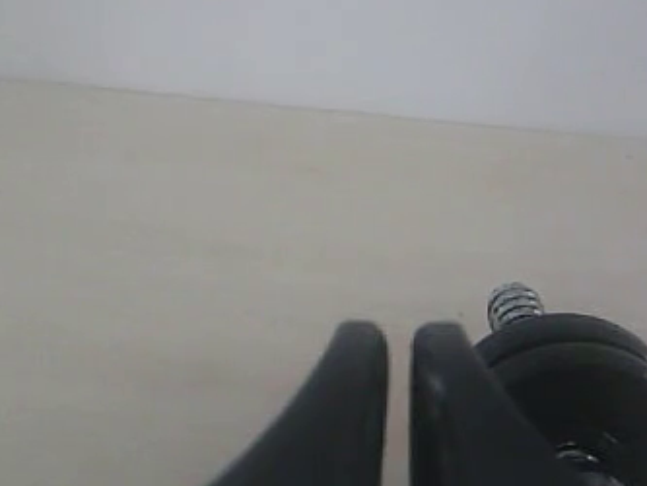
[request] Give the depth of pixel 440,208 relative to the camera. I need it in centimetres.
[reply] 54.1 cm or so.
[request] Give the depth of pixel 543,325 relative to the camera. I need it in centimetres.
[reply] 29.7 cm or so.
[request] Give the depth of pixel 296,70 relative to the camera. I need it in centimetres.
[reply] 65.1 cm or so.
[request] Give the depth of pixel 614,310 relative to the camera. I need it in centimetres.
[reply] 45.8 cm or so.
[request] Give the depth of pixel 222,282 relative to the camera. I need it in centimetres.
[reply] 47.4 cm or so.
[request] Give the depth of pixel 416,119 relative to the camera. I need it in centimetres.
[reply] 65.2 cm or so.
